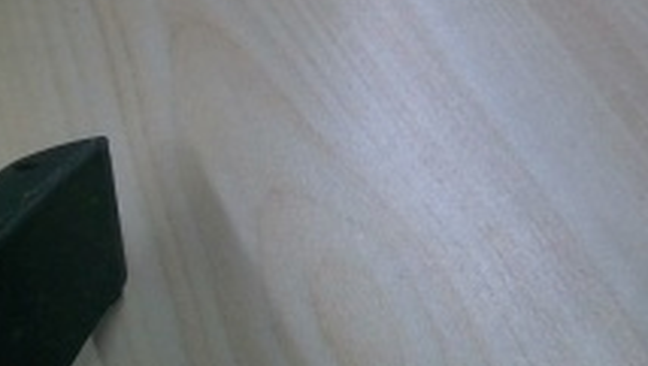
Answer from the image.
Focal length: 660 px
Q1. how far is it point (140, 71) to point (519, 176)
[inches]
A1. 2.6 inches

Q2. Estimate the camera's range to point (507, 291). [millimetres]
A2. 95 millimetres

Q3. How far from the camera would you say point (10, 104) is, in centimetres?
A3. 11.4 centimetres

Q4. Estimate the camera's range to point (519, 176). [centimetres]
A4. 10.2 centimetres

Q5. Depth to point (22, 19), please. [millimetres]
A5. 121 millimetres

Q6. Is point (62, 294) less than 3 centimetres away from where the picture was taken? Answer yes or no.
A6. No

